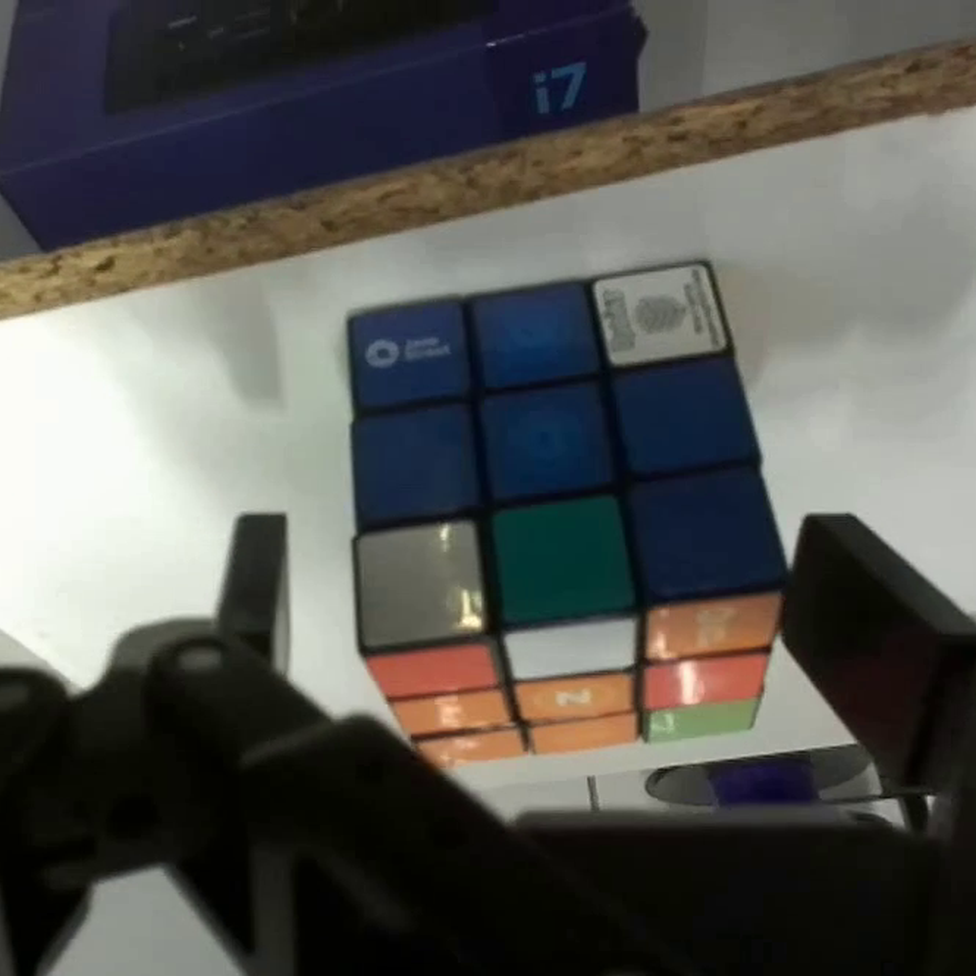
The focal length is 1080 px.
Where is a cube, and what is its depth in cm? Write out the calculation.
Position in the image: (548, 441)
Endpoints: (485, 451), (607, 435)
Span in pixels = √((607 - 485)² + (451 - 435)²) = 123 px
Actual span ≈ 1.8 cm
Distance = focal length · actual span / span in pixels = 1080 · 1.8 / 123 = 15.8 cm
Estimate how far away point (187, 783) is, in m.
0.11
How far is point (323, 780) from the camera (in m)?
0.09
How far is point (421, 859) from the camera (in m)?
0.08
